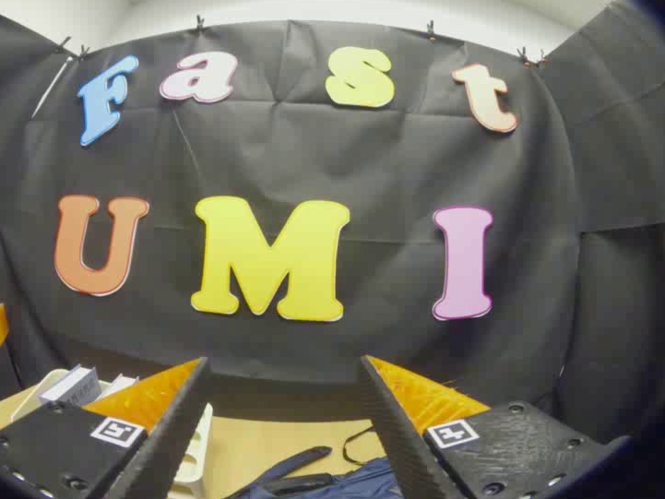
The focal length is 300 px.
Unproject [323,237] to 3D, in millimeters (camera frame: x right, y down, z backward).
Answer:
(-20, -32, -686)

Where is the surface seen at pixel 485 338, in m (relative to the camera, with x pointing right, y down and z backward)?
(0.403, 0.252, -0.682)

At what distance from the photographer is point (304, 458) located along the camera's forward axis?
540 millimetres

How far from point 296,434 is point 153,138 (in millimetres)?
995

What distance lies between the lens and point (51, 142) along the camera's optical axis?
0.650 meters

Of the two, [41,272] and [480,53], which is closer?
[41,272]

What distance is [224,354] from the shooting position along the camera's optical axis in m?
0.634

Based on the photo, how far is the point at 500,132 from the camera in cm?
75.0

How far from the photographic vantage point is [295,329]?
0.656m

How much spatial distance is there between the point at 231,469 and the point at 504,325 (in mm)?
761

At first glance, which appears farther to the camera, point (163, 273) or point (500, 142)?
point (500, 142)

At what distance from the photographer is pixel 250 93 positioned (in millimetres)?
725

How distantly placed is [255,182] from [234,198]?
6.6cm

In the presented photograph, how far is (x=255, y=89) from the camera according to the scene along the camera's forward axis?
0.728 m

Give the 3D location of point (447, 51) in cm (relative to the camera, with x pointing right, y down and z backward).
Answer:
(43.8, -76.4, -78.8)

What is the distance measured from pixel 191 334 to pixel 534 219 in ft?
3.177

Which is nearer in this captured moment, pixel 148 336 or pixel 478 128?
pixel 148 336

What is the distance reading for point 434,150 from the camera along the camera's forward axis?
738 mm

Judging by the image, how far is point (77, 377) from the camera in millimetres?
328

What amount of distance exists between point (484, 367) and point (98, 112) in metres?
1.457

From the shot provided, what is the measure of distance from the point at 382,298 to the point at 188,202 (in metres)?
0.528
